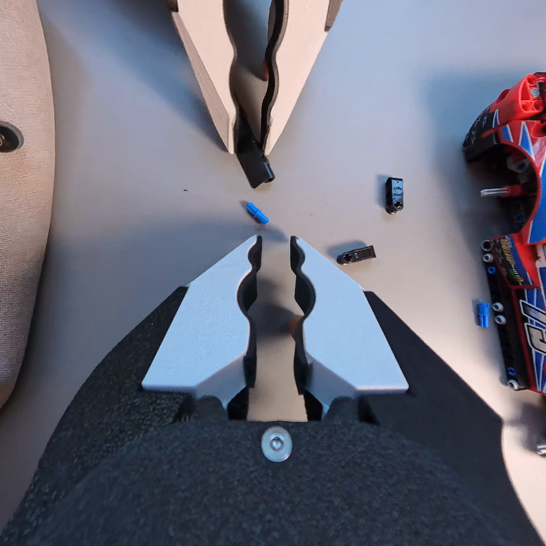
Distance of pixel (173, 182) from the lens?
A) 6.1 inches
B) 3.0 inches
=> A)
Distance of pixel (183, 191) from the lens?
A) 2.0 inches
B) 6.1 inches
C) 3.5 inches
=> B)
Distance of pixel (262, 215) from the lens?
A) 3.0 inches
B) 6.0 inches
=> B)
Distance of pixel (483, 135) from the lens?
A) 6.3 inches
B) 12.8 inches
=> A)
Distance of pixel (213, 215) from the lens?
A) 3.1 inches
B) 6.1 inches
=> B)
